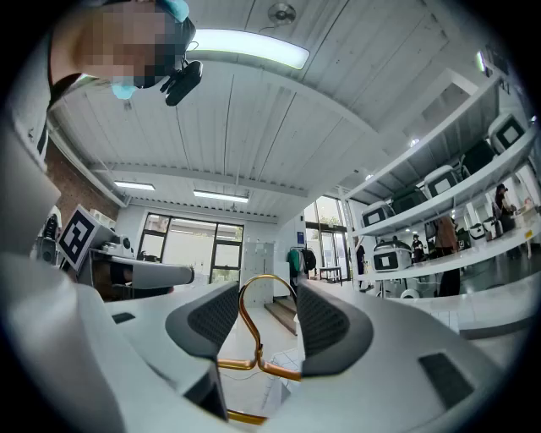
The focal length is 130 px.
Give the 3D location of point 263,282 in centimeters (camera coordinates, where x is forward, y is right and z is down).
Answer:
(304.7, -19.2, 171.8)

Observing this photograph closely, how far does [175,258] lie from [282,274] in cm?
298.4

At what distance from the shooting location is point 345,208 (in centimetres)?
124.7

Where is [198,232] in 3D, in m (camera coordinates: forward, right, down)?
(3.451, -2.137, 0.506)

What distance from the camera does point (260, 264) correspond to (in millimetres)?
3210

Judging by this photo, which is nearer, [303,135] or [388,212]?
[388,212]

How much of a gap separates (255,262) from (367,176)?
4.786 metres

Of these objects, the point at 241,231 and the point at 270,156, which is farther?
the point at 241,231

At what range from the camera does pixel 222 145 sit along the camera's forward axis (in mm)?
1732

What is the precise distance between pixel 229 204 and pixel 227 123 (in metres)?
2.224

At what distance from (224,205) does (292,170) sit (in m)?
2.157

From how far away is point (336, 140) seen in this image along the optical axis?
162.9 cm

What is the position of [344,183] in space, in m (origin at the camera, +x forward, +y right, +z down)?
(4.475, 2.853, -1.237)

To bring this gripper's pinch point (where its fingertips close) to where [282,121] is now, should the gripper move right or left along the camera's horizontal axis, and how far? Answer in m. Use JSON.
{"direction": "right", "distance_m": 0.160}

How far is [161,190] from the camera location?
8.557 feet

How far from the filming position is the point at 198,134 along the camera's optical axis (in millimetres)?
1509

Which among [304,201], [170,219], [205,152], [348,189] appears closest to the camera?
[205,152]

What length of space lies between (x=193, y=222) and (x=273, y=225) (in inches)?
96.37

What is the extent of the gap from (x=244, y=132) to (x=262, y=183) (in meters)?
1.102

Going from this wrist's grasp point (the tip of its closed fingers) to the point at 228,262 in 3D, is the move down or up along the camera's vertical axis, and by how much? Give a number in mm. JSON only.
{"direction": "down", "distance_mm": 1292}

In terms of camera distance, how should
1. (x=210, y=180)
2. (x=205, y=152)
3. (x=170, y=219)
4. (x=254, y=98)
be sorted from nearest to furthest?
(x=254, y=98)
(x=205, y=152)
(x=210, y=180)
(x=170, y=219)

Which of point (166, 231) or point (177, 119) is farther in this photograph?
point (166, 231)

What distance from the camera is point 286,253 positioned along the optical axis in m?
3.710

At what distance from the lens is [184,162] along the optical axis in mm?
1937

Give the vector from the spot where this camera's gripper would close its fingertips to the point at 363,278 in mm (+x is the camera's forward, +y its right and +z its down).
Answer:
(811, 822, 503)

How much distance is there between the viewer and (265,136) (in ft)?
5.331

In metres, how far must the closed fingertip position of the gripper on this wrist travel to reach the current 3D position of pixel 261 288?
3.394
